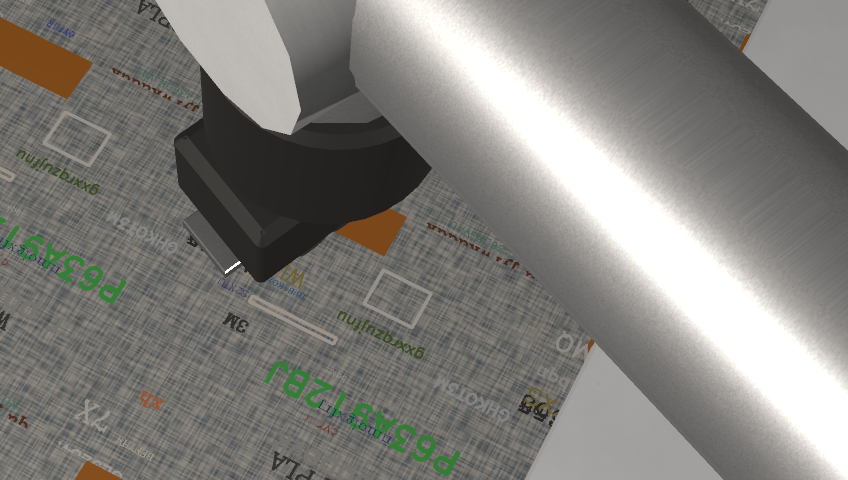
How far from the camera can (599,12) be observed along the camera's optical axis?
1.089 ft

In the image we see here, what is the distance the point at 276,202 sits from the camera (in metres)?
0.492

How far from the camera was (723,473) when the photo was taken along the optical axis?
0.327 metres

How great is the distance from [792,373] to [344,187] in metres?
0.194

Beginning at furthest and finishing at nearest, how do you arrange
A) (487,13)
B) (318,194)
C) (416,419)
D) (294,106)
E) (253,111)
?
(416,419)
(318,194)
(253,111)
(294,106)
(487,13)

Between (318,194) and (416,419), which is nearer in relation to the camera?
(318,194)

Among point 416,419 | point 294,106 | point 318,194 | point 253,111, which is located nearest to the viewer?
point 294,106

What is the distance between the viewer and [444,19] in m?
0.338

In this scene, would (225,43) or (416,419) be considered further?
(416,419)

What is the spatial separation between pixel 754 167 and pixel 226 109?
0.178 metres

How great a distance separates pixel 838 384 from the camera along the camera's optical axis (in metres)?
0.299

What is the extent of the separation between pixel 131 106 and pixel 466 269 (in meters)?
0.353

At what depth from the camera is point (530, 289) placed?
62.28 inches

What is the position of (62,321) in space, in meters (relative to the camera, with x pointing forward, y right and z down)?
(1.544, -0.321, 0.072)

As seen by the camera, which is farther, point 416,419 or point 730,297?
point 416,419

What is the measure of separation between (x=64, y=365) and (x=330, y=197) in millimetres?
1094

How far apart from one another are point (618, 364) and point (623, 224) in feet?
0.115

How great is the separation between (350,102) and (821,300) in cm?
16.1

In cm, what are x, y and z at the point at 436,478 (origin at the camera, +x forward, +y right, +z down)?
(150.4, 1.1, 20.6)

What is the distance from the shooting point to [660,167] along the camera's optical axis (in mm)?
317

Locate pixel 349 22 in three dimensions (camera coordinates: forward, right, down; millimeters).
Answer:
(352, -15, -44)

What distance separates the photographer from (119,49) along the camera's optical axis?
1.660 m

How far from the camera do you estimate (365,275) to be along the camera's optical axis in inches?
62.14
